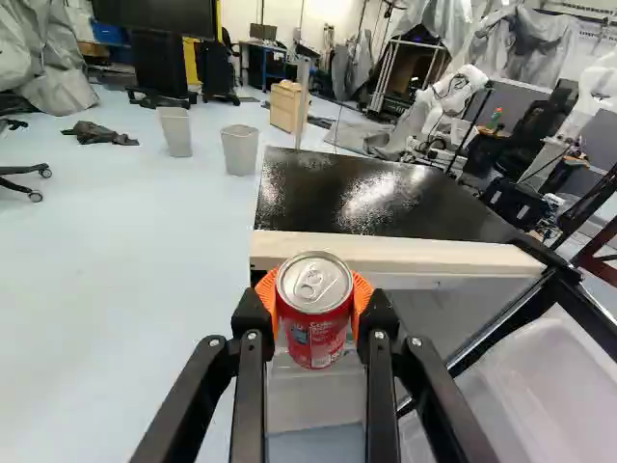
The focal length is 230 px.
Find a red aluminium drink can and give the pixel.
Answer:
(315, 313)

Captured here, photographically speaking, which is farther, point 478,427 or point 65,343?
point 65,343

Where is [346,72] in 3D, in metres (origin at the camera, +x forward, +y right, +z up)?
(6.886, 0.854, 5.031)

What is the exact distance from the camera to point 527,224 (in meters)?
1.331

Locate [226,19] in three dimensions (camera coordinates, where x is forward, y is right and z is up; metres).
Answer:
(5.177, -2.112, 5.058)

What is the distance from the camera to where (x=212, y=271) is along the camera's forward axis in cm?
120.8

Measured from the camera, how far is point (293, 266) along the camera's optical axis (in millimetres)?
178

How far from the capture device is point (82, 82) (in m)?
2.826

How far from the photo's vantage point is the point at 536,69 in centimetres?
309.5

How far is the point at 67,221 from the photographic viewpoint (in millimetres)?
1294

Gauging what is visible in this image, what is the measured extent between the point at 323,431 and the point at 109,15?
15.266 feet

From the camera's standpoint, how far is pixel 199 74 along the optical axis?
410.7cm

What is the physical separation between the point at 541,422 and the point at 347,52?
27.578ft

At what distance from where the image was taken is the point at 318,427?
2.504 ft

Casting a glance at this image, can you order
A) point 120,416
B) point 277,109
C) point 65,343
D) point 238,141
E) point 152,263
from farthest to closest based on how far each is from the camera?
point 277,109 > point 238,141 > point 152,263 > point 65,343 > point 120,416

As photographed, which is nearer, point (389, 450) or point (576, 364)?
point (389, 450)

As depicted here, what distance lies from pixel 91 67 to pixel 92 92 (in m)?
1.539

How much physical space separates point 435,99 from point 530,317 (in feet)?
7.482
